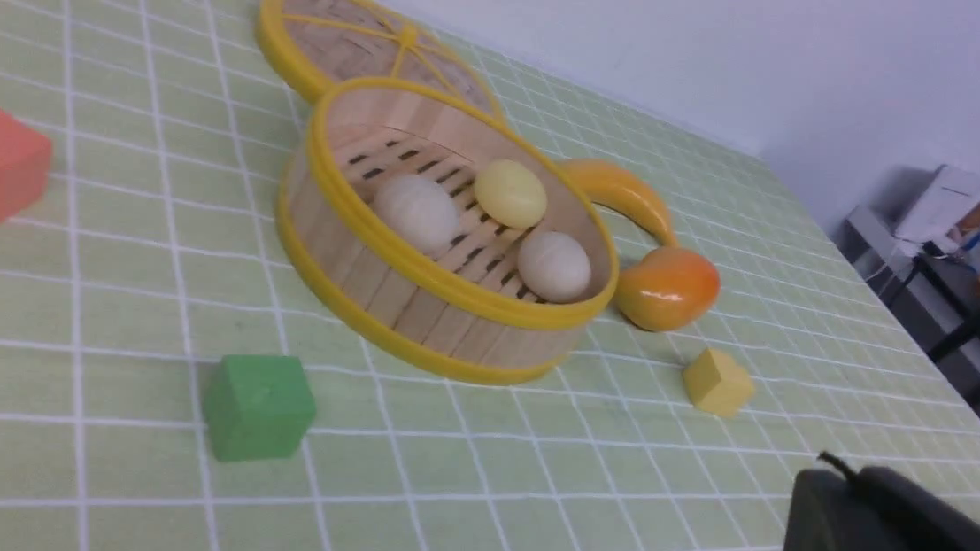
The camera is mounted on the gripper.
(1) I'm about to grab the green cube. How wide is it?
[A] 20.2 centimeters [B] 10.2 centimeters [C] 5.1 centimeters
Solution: C
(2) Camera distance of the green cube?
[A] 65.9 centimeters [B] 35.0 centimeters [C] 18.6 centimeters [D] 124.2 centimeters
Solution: B
